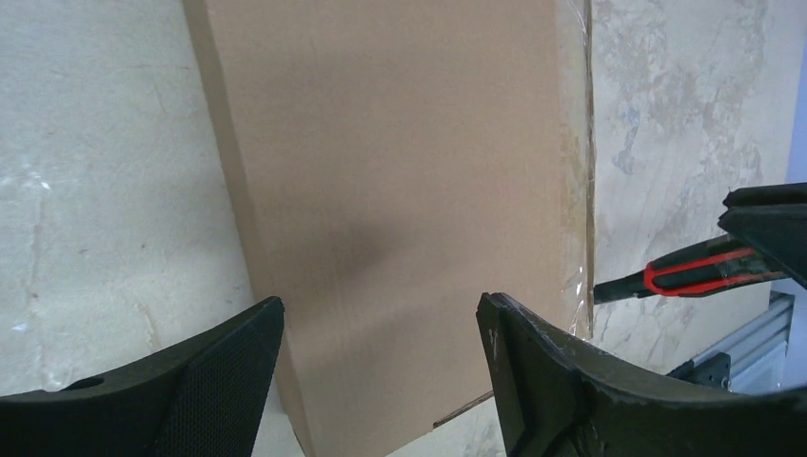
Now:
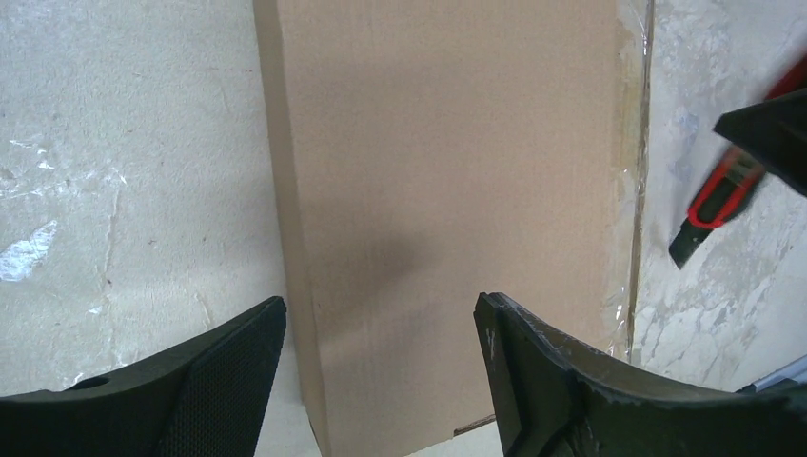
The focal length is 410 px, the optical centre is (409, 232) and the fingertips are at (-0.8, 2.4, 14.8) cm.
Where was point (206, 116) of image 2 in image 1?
[138, 116]
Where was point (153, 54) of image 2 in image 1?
[74, 50]
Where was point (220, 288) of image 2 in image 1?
[163, 297]
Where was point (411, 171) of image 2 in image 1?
[368, 166]
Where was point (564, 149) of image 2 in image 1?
[515, 142]
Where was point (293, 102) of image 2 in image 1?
[231, 102]
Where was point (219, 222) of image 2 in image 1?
[159, 227]
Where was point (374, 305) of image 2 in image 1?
[342, 303]
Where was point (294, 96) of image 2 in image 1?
[232, 96]
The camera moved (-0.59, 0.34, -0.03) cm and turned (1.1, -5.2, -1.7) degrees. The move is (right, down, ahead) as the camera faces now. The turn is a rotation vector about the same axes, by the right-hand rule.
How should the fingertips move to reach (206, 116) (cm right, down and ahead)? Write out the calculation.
Same point in image 1: (138, 116)
Lens distortion: small, but there's too little parallax to triangulate reliably
Depth by eye ≈ 18.6 cm
Right of the camera = (x - centre x) · depth / focal length = (206 - 409) · 18.6 / 410 = -9.2 cm
Down from the camera = (y - centre y) · depth / focal length = (116 - 232) · 18.6 / 410 = -5.3 cm
Offset = (right, down, depth) - fingertips = (-9.2, -5.3, 18.6) - (-0.8, 2.4, 14.8) = (-8.4, -7.7, 3.8) cm
Is that point where the fingertips would close? no
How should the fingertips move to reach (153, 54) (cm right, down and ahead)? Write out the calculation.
Same point in image 1: (74, 50)
Lens distortion: small
Without the rotation = (74, 50) rotated by (-1.1, 5.2, 1.7) degrees = (139, 62)
Shift in x = 139 - 153 = -14 px
Pixels from centre = 139 - 409 = -270 px
Depth = (focal length · move right - pixels from centre · move ahead) / shift = (410 · (-0.59) - (-270) · (-0.03)) / (-14) = (-241.9 - 8.1) / (-14) = -250 / (-14) = 17.9 cm
Right of the camera = (x - centre x) · depth / focal length = (153 - 409) · 17.9 / 410 = -11.2 cm
Down from the camera = (y - centre y) · depth / focal length = (54 - 232) · 17.9 / 410 = -7.8 cm
Offset = (right, down, depth) - fingertips = (-11.2, -7.8, 17.9) - (-0.8, 2.4, 14.8) = (-10.4, -10.2, 3.1) cm
Is that point where the fingertips would close? no
